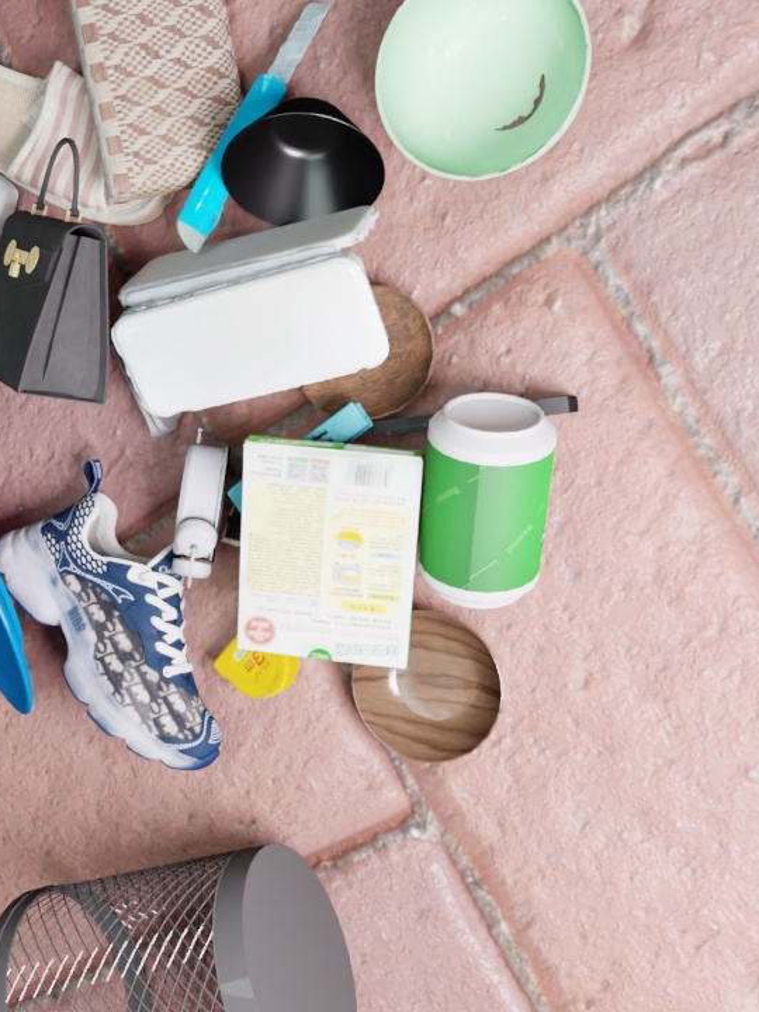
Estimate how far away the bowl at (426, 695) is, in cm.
100.1
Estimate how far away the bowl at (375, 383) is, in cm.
100.3
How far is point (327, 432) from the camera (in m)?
1.002
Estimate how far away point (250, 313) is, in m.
0.950
